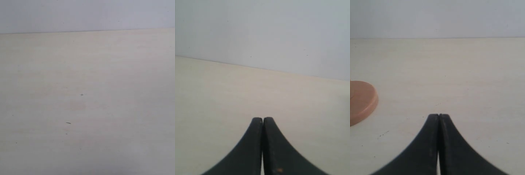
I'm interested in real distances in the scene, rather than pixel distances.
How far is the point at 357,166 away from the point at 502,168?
0.22 metres

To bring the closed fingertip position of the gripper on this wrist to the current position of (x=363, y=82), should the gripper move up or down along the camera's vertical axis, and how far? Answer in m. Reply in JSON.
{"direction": "up", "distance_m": 0.039}

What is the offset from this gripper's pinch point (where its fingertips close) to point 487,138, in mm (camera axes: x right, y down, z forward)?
(84, 62, 195)

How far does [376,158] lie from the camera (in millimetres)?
294

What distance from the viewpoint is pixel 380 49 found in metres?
0.60

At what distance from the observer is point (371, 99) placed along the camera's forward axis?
0.37m

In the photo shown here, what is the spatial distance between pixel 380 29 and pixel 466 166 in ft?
2.17

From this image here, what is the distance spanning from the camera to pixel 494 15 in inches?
23.91

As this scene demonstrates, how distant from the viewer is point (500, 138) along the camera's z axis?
315mm

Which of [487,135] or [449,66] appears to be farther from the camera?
[449,66]

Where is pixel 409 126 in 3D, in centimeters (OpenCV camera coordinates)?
(-5.2, 7.2, 34.2)

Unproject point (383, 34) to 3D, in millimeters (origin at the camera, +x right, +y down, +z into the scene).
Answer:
(-199, -196, 658)

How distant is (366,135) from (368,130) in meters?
0.01

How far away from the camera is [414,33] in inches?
25.68

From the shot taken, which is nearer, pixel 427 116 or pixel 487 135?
pixel 487 135

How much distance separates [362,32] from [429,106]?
1.458 feet

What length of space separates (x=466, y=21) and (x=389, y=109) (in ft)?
1.38

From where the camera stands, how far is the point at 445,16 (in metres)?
0.61

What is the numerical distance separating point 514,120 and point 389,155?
233mm

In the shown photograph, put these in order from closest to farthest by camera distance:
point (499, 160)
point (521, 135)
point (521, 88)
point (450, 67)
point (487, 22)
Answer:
point (499, 160), point (521, 135), point (521, 88), point (450, 67), point (487, 22)

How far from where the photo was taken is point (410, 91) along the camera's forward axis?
42.2cm

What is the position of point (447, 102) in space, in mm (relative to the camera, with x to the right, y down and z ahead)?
(22, 32, 390)

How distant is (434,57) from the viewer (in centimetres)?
55.1

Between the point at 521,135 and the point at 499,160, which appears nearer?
the point at 499,160

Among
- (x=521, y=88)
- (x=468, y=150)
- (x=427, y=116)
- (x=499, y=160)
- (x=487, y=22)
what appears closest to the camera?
(x=468, y=150)

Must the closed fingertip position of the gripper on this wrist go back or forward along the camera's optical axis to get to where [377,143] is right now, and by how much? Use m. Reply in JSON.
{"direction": "forward", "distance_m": 0.194}

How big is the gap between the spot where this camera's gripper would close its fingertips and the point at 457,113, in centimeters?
24.7
